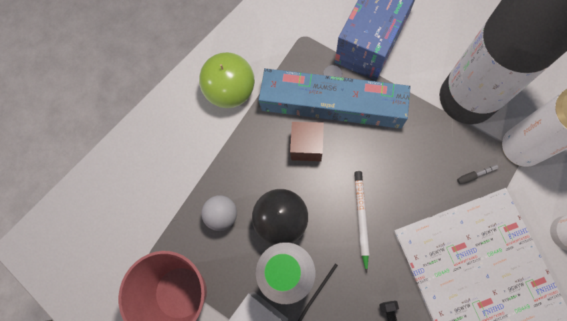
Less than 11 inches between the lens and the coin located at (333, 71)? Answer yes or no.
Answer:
No.
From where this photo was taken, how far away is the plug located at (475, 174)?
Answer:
Approximately 21.7 inches.
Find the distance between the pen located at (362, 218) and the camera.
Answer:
Looks like 21.4 inches.
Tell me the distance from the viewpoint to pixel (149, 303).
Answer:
The camera is 20.4 inches from pixel (149, 303).
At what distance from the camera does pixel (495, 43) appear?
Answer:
16.6 inches, roughly.
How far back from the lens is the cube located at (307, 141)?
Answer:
Depth: 21.3 inches.
